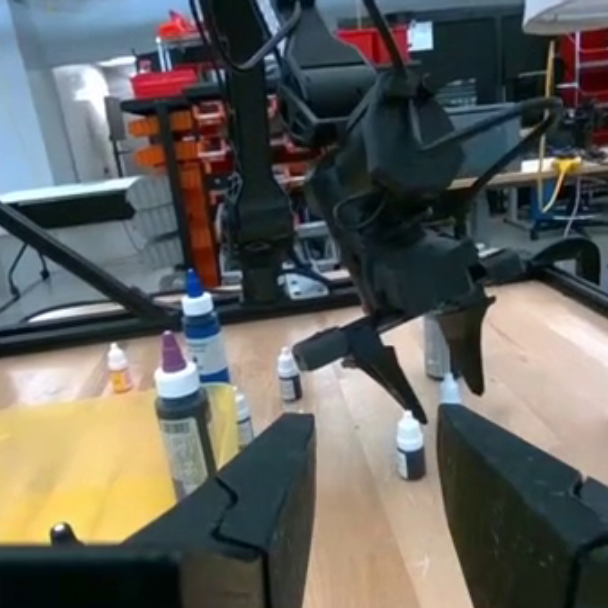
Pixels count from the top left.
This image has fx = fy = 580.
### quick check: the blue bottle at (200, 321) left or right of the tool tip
left

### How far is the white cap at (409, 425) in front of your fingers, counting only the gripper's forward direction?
10 inches

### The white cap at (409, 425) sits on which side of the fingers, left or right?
right

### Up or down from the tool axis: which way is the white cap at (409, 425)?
down

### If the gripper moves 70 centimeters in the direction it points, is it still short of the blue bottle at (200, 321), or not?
nope

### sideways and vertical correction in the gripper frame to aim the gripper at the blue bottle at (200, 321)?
5 inches left, 5 inches down

